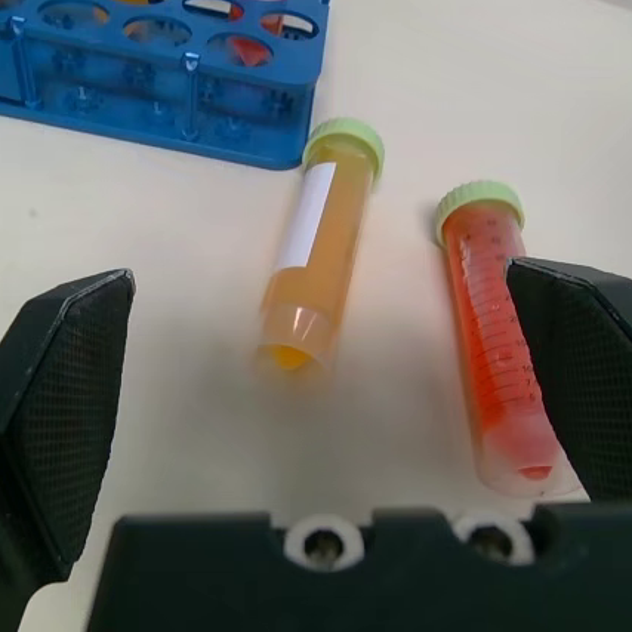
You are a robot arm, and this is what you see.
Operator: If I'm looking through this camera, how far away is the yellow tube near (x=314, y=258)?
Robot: I'd say 8 inches.
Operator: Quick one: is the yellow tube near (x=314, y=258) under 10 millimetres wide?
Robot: No.
